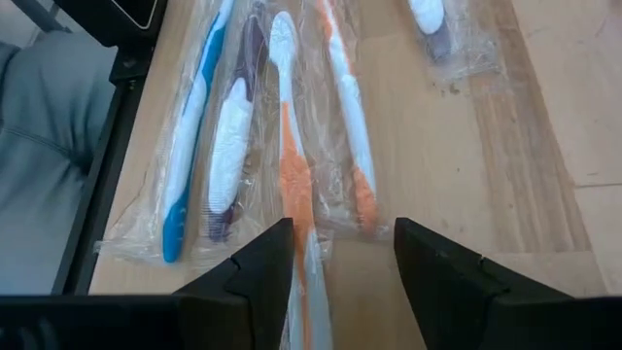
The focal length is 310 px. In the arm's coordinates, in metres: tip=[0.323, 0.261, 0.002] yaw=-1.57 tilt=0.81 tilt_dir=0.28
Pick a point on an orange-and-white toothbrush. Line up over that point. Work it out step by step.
Orange-and-white toothbrush: at (291, 170)
Going straight down, the gripper lands at: (346, 233)
Gap right in the picture ≈ -0.021 m
Gap up in the picture ≈ 0.025 m
Picture right, in the arm's axes = (cos(yaw), sin(yaw)) = (cos(-1.57), sin(-1.57)) = (0.001, -1.000)
Picture up, in the arm's axes = (-sin(yaw), cos(yaw)) = (1.000, 0.001)
Move = gap right × picture right + gap up × picture up = -0.021 × (0.001, -1.000) + 0.025 × (1.000, 0.001) = (0.025, 0.021) m
Goal = tip + move = (0.323, 0.261) + (0.025, 0.021) = (0.348, 0.282) m
Distance to move = √(0.025² + 0.021²) = 0.033 m
Lined up before moving (within 0.02 m)? 0.033 ≥ 0.02, so no
